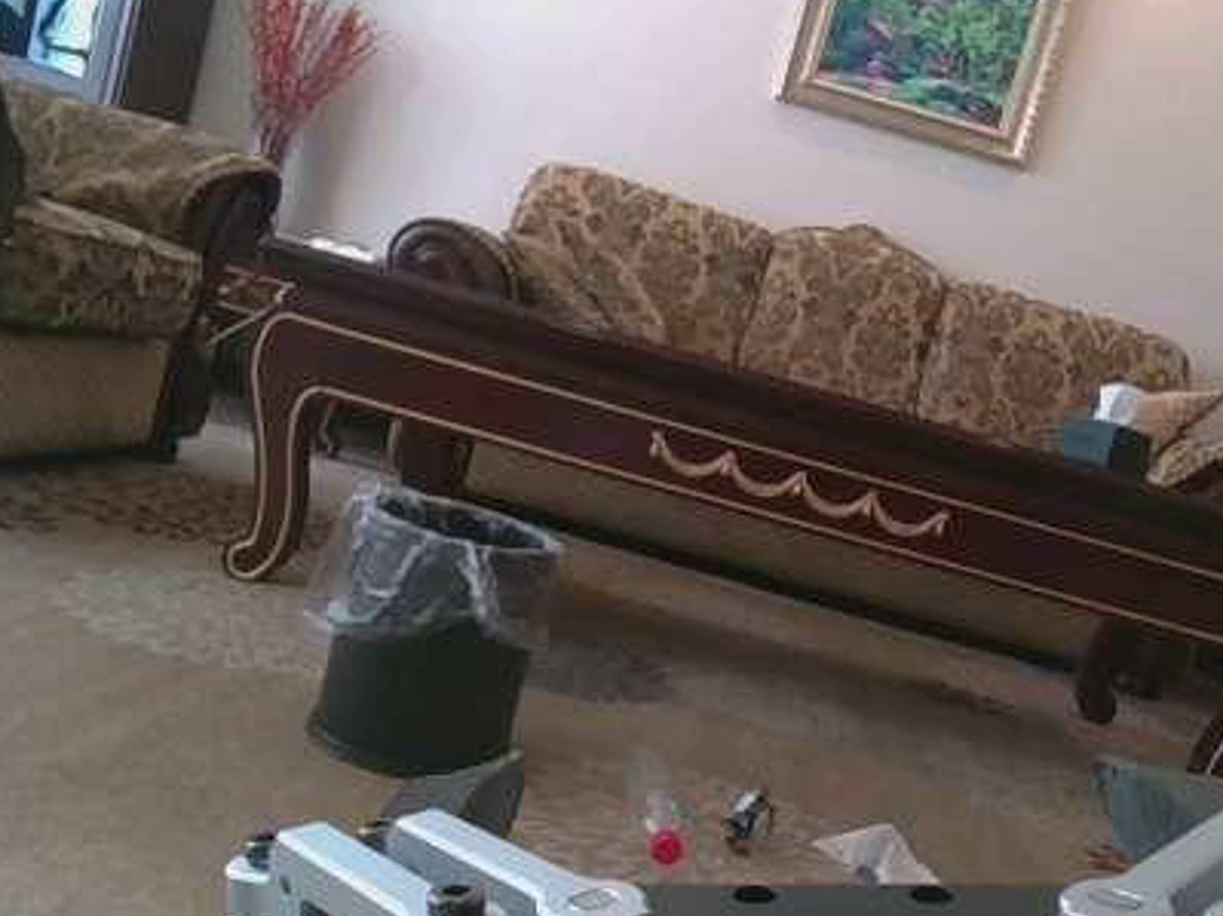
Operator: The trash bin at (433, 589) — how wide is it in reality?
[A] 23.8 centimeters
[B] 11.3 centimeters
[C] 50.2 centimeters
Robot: A
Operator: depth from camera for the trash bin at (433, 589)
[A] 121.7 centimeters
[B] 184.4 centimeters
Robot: A
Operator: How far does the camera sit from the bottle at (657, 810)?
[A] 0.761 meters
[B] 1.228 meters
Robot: B
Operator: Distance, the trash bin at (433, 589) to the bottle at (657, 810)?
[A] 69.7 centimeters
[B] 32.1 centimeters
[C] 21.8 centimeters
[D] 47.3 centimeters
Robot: B
